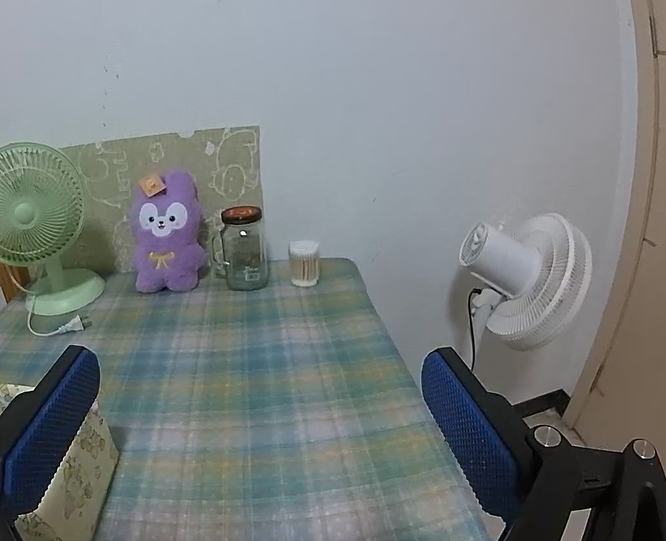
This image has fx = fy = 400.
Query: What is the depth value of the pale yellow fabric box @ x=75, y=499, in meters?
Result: 0.241
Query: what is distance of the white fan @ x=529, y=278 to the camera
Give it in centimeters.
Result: 73.5
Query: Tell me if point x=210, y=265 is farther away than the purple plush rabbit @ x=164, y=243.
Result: yes
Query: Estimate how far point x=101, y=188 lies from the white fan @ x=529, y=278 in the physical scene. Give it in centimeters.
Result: 87.9
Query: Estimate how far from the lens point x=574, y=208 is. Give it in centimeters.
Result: 95.5
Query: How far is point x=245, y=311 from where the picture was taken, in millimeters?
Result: 646
